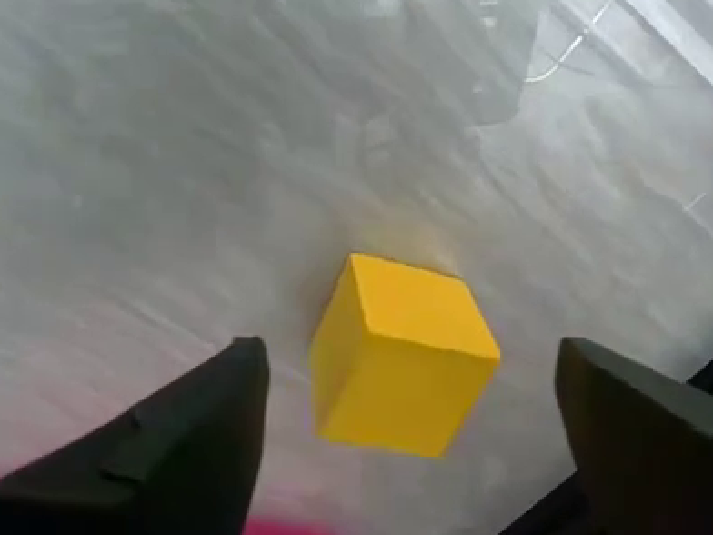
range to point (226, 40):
4.4in
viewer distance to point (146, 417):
2.8in
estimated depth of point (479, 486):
7.5in
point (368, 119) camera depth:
4.9in
